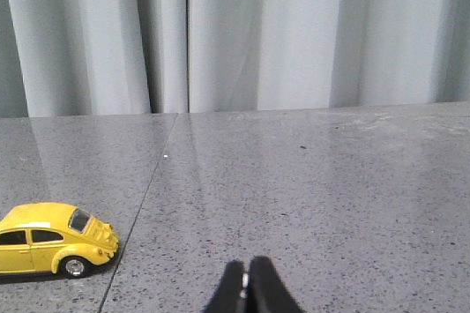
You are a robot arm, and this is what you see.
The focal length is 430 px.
the car located at 41,239 horizontal side vs hand	Left.
the car located at 41,239 forward distance from tips along the tool axis	5.7 inches.
